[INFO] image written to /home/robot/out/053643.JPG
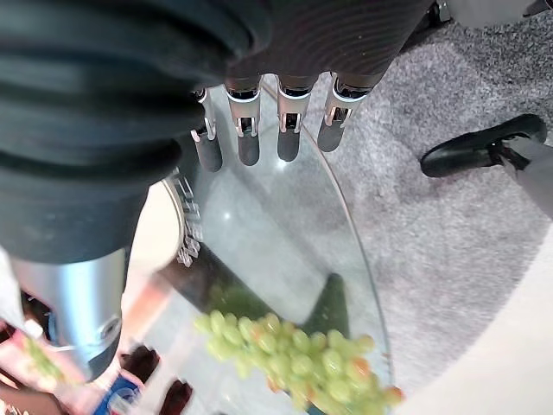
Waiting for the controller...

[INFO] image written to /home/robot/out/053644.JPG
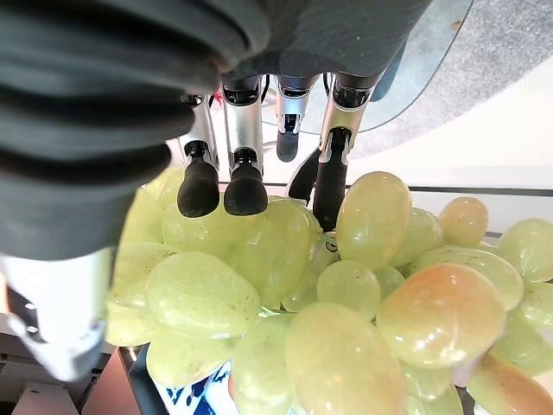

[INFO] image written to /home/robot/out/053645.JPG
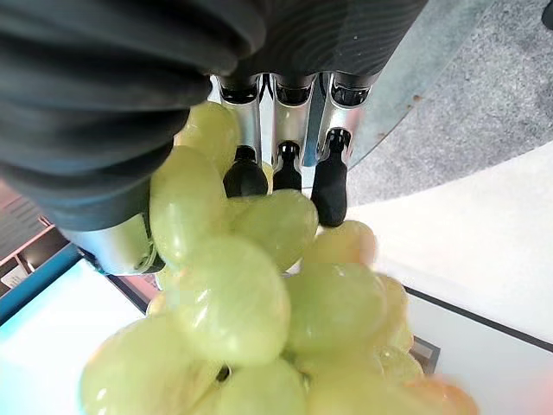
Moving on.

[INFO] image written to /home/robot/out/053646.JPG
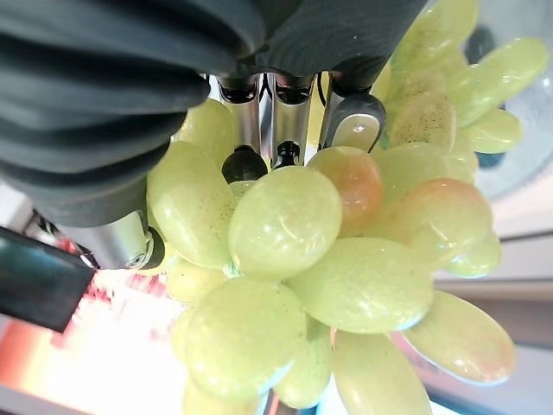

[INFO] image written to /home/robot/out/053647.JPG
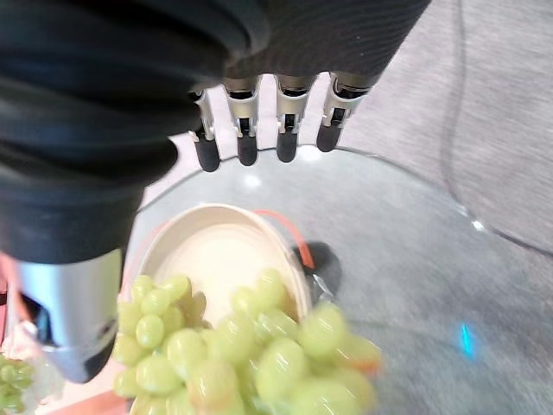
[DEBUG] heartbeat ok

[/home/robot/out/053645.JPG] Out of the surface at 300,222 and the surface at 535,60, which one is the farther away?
the surface at 535,60
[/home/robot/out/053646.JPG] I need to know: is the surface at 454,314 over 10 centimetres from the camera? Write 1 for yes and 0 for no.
0
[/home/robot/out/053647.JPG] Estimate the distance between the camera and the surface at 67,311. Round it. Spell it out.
seven centimetres
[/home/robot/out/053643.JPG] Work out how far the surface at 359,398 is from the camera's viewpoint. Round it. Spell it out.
twenty-nine centimetres
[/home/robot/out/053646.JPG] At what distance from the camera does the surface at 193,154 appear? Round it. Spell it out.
eight centimetres
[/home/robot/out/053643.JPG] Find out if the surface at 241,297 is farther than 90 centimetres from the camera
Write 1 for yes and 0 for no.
0
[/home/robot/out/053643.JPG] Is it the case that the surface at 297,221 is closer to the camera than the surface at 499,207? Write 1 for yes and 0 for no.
1
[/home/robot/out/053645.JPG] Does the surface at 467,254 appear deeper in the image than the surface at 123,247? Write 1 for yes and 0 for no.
1
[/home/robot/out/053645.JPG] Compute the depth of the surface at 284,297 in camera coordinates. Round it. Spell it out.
seven centimetres
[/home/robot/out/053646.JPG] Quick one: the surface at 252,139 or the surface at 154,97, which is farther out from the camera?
the surface at 252,139
